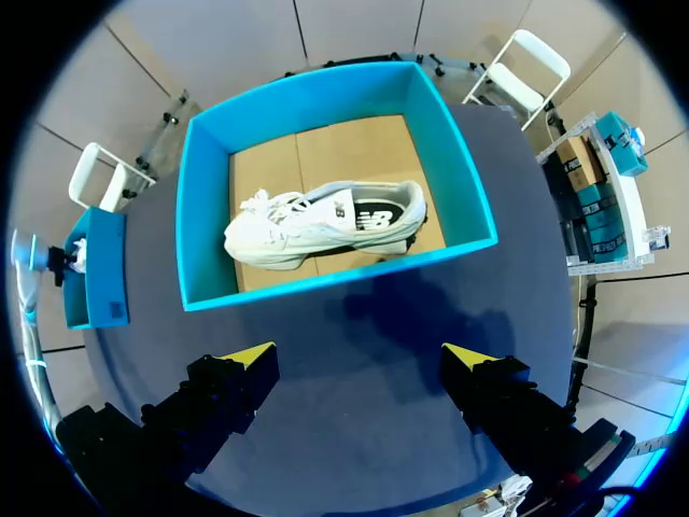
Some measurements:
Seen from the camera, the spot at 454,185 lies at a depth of 269 millimeters.
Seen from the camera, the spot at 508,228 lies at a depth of 358 millimeters.
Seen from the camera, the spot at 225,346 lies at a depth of 341 millimeters.
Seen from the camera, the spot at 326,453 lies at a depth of 322 millimeters.
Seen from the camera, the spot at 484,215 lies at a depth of 219 millimeters.
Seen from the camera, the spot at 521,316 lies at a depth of 344 millimeters.
